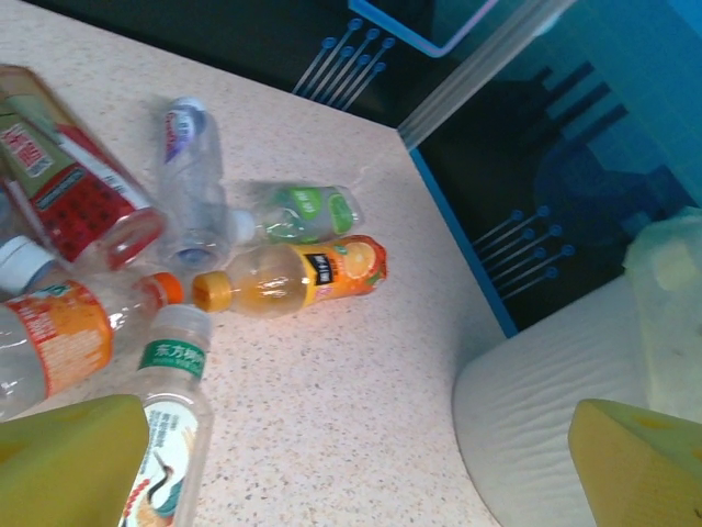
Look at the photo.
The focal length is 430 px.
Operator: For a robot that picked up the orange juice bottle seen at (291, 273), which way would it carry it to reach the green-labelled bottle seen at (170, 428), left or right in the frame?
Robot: left
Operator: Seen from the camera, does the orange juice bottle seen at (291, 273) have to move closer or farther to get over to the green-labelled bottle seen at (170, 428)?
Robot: closer
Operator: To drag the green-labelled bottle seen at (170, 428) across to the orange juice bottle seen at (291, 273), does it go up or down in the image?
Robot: up
